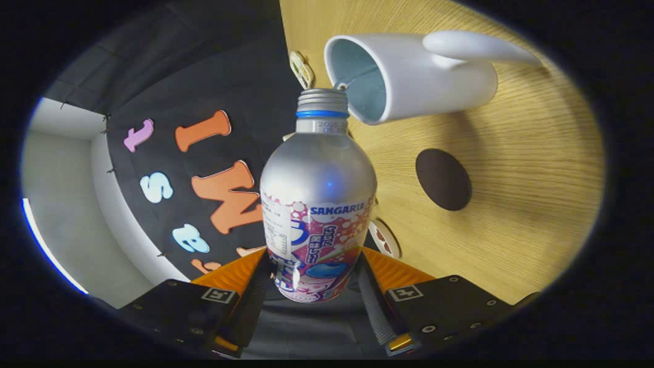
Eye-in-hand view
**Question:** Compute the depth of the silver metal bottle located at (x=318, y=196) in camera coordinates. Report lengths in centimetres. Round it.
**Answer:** The camera is 9 cm from the silver metal bottle located at (x=318, y=196).

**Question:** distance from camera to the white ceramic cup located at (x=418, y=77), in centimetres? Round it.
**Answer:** Roughly 8 cm.

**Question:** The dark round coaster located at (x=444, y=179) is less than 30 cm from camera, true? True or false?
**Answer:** True.

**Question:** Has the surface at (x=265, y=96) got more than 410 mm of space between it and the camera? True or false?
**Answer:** True.

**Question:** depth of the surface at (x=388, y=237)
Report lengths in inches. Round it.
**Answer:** Around 21 in.

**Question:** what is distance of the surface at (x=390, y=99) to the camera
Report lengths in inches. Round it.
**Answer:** 3 in, roughly.

